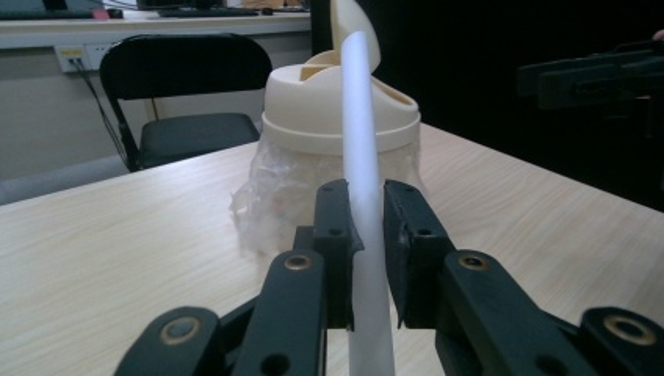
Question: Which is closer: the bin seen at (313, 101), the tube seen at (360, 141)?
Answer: The tube.

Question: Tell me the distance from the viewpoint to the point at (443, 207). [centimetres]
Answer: 41.6 cm.

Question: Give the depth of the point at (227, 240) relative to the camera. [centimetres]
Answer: 35.5 cm.

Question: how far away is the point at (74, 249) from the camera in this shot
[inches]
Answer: 13.2 in.

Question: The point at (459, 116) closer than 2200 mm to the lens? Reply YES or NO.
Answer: YES.

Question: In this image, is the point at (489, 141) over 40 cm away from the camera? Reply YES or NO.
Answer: YES.

